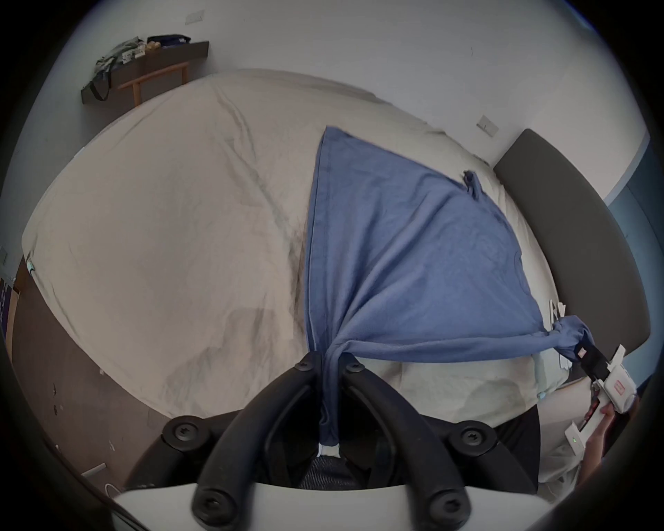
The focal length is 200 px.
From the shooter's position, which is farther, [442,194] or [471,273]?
[442,194]

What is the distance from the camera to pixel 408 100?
0.893 meters

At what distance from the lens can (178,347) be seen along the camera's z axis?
0.142 m

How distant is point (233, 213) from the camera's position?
0.230 m

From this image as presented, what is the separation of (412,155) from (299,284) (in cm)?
53.5

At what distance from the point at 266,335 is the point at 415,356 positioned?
0.150 metres

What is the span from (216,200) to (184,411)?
0.838ft

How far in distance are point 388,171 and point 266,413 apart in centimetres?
43.9

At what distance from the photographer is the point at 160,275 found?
16.5 cm

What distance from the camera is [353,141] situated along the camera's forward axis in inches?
16.60

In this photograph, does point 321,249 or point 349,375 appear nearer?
point 349,375

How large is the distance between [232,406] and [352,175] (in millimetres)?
374

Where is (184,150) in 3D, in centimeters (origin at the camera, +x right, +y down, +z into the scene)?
(-28.0, -22.1, 26.1)

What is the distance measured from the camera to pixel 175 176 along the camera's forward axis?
0.753 feet

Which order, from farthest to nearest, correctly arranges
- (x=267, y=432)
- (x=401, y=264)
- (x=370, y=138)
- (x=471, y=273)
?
(x=370, y=138) > (x=471, y=273) > (x=401, y=264) > (x=267, y=432)

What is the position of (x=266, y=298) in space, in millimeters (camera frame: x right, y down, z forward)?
(-68, 33, 195)

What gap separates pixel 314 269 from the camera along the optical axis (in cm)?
20.5

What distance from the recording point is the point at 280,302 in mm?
196

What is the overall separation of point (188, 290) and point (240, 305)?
60 millimetres

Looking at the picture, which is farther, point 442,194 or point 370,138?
point 370,138

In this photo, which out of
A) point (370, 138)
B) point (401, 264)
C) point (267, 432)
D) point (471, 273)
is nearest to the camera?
point (267, 432)

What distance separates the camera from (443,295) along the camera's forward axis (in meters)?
0.237

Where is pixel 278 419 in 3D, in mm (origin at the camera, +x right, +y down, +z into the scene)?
(-17, 49, 49)
